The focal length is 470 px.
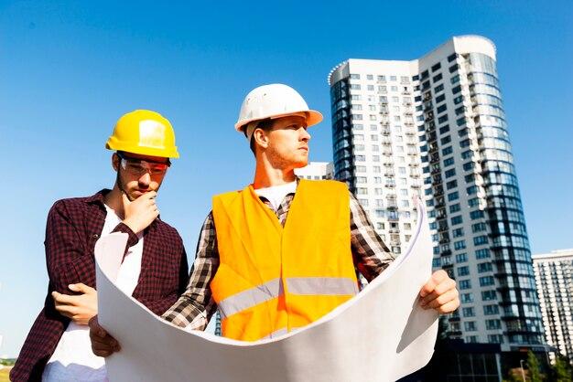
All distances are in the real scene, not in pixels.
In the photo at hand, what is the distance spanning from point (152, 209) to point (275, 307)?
2.90 ft

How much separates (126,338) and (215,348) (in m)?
0.40

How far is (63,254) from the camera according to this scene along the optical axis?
7.65ft

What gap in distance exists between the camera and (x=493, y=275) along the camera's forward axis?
76.9 metres

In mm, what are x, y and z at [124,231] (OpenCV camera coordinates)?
(-771, 193, 2234)

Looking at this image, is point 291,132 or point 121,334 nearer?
point 121,334

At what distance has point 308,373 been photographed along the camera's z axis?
1.28 m

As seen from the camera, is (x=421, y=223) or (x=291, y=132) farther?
(x=291, y=132)

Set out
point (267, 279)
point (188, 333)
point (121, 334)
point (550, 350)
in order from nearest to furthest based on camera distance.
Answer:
point (188, 333) < point (121, 334) < point (267, 279) < point (550, 350)

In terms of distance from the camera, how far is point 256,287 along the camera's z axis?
2.07 meters

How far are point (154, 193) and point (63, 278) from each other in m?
0.66

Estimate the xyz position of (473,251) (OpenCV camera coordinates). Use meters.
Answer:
(31.44, 10.22, 79.06)

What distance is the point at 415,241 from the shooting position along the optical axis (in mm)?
1286

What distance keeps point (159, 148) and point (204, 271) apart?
86cm

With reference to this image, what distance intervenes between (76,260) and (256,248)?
0.85 m

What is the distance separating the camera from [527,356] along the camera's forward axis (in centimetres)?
7112

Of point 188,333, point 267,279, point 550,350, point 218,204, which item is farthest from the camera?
point 550,350

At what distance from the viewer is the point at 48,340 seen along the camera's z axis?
2.29 meters

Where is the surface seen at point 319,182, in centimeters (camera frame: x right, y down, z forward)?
(18, -5, 249)

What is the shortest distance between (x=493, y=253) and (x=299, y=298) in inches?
3299

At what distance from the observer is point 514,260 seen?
7750 cm

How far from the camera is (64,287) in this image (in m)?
2.15

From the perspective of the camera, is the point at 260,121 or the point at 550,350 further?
the point at 550,350
